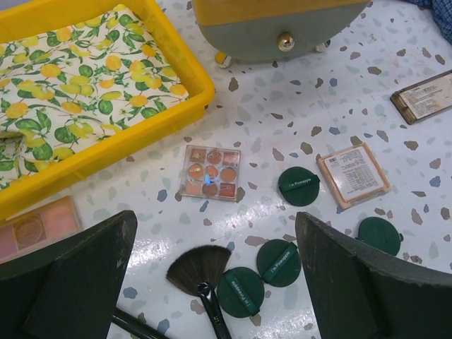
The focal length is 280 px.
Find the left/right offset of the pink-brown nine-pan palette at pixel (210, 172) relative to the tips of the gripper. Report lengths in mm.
left: 15 mm
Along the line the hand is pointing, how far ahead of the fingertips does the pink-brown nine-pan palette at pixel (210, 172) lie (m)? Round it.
0.15 m
